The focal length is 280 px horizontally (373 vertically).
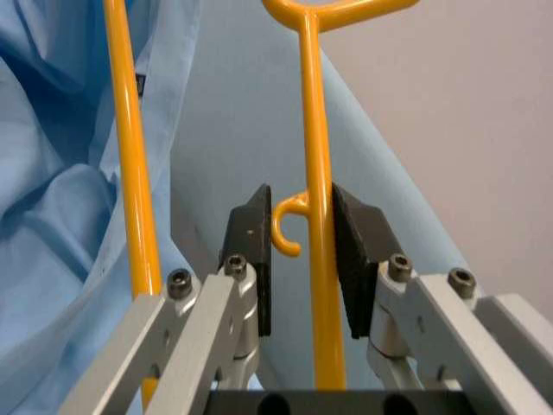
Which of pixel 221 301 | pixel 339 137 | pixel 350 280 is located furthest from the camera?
pixel 339 137

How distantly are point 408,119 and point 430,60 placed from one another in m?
0.099

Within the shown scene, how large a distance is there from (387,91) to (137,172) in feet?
2.005

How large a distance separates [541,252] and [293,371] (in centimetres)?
50.5

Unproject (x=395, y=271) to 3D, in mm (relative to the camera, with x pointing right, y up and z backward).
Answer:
(38, -14, -87)

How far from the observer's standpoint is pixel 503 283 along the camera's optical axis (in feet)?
1.814

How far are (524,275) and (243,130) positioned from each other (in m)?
0.595

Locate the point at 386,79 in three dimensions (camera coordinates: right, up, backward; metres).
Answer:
(0.248, 0.214, -0.614)

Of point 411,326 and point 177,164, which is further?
point 177,164

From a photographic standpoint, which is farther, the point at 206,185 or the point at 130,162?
the point at 206,185

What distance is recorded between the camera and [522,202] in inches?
21.13

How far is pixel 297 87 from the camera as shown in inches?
21.42

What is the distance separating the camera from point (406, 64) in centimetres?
59.8

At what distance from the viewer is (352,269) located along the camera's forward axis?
0.344 feet

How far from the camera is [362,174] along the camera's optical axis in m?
0.514

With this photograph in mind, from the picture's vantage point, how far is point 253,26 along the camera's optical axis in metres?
0.570

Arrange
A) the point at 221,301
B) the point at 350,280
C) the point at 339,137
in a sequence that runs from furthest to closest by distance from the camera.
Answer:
the point at 339,137 > the point at 350,280 > the point at 221,301

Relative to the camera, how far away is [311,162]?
13.6cm

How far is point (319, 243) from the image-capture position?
125mm

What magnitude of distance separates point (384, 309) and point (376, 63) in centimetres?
62.4

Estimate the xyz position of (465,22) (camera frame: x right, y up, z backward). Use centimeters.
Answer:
(38.3, 28.0, -55.5)

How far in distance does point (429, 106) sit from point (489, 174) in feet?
0.505
